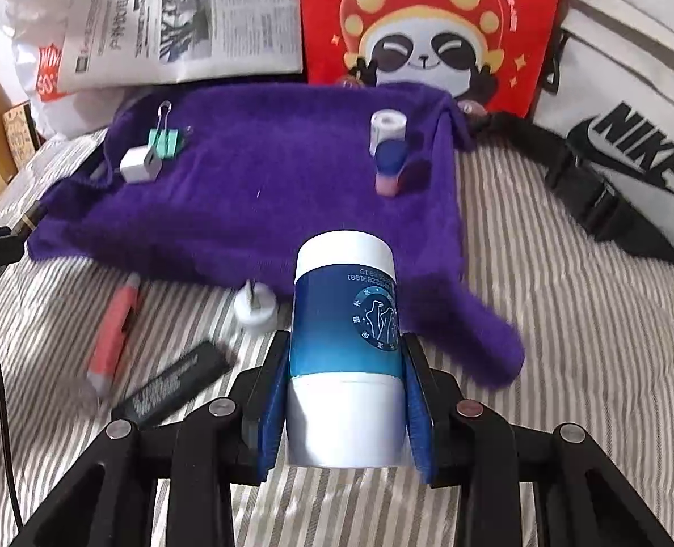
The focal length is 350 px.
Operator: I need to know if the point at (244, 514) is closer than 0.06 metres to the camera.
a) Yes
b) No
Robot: b
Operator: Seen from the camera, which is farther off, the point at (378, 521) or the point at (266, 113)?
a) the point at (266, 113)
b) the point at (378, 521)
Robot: a
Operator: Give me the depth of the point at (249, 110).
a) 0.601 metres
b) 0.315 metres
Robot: b
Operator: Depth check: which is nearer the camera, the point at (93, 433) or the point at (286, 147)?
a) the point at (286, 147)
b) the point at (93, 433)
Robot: b
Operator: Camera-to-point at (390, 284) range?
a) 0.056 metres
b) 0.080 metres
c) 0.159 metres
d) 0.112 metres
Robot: d
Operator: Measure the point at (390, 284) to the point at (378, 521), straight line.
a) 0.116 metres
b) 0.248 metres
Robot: a
